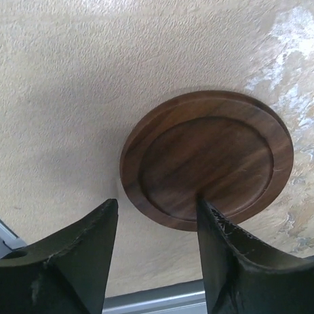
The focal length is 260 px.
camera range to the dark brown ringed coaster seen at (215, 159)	13.1 cm
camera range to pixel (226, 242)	8.3 cm
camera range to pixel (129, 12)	10.0 cm
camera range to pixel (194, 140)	12.5 cm
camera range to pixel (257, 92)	11.7 cm
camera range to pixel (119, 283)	21.3 cm
